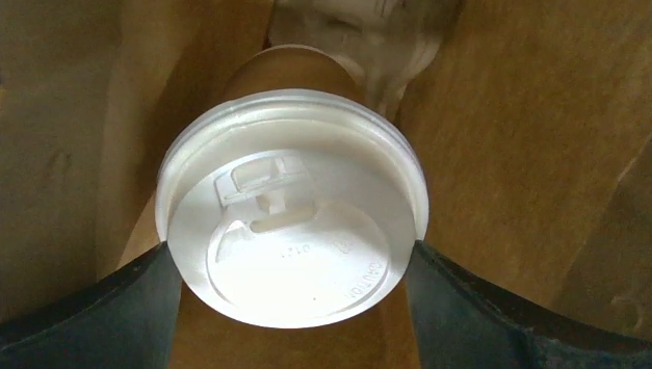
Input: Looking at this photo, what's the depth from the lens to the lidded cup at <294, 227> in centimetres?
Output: 13.1 centimetres
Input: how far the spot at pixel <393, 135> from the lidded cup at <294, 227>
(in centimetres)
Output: 3.8 centimetres
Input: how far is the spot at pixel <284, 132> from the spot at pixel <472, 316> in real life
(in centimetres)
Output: 6.4 centimetres
